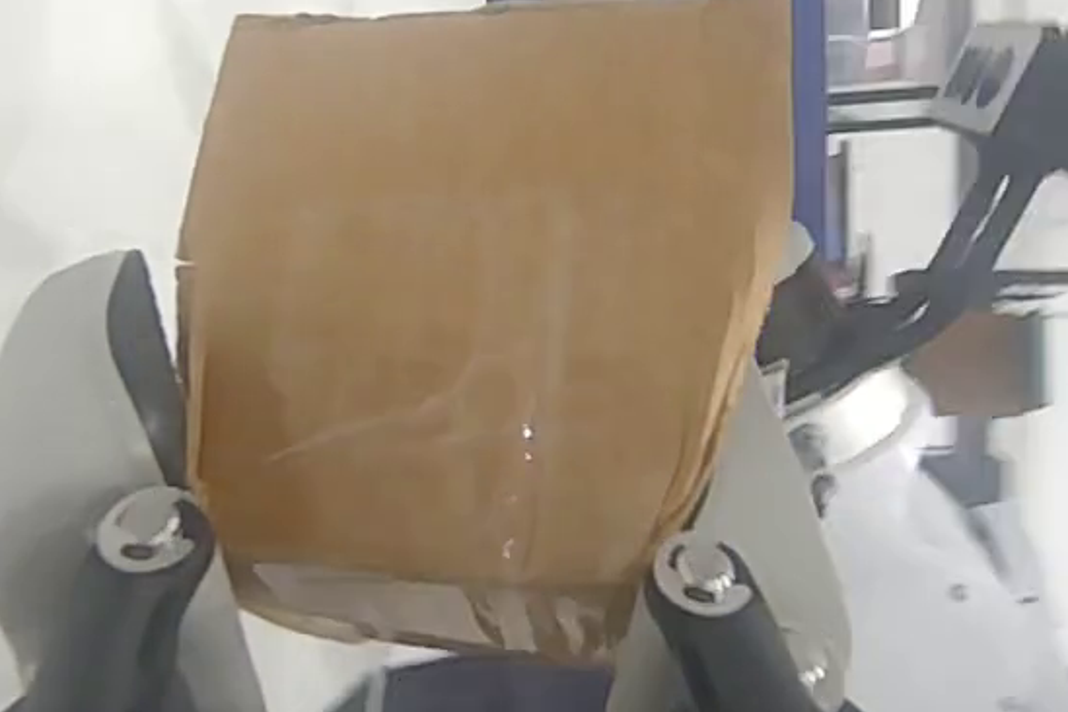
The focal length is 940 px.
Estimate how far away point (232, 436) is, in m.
0.115
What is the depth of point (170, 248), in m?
0.281
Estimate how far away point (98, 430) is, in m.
0.100
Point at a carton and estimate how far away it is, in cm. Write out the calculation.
Location: (481, 318)
Edge pixels: (178, 324), (759, 324)
Size in pixels = 759 - 178 = 581 px
Real size: about 7.1 cm
Distance = focal length * real size / size in pixels = 940 * 7.1 / 581 = 11.5 cm
